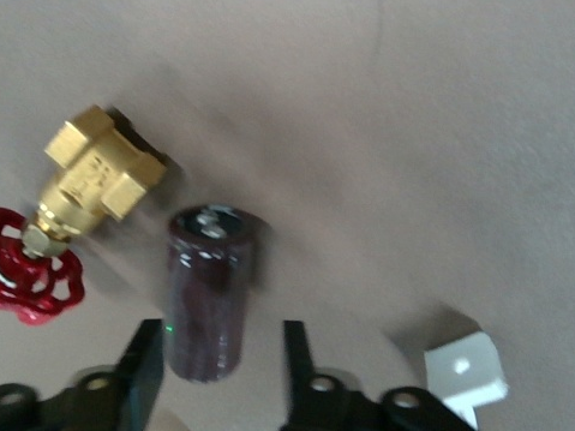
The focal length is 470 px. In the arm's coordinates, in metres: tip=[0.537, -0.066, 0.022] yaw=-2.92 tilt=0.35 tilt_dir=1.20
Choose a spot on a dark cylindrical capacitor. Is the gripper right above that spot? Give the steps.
Dark cylindrical capacitor: pixel (211, 291)
Where the gripper would land: (222, 356)
Gap right in the image: about -0.002 m
Gap up in the image: about 0.028 m
Image right, in the arm's axes = (cos(yaw), sin(yaw)) = (cos(-2.92), sin(-2.92)) = (-0.976, -0.220)
Image up, in the arm's axes = (-sin(yaw), cos(yaw)) = (0.220, -0.976)
Move = gap right * image right + gap up * image up = -0.002 * (-0.976, -0.220) + 0.028 * (0.220, -0.976) = (0.008, -0.027) m
New position = tip + move = (0.537, -0.066) + (0.008, -0.027) = (0.545, -0.093) m
Distance to move = sqrt(0.008^2 + (-0.027)^2) = 0.028 m
Lined up (within 0.02 m)? 0.028 >= 0.02, so no
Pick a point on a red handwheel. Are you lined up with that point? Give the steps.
Red handwheel: pixel (31, 280)
Where the gripper would land: (222, 356)
Gap right in the image: about -0.070 m
Gap up in the image: about 0.026 m
Image right, in the arm's axes = (cos(yaw), sin(yaw)) = (cos(-2.92), sin(-2.92)) = (-0.976, -0.220)
Image up, in the arm's axes = (-sin(yaw), cos(yaw)) = (0.220, -0.976)
Move = gap right * image right + gap up * image up = -0.070 * (-0.976, -0.220) + 0.026 * (0.220, -0.976) = (0.074, -0.010) m
New position = tip + move = (0.537, -0.066) + (0.074, -0.010) = (0.611, -0.076) m
Distance to move = sqrt(0.074^2 + (-0.010)^2) = 0.075 m
Lined up (within 0.02 m)? 0.075 >= 0.02, so no
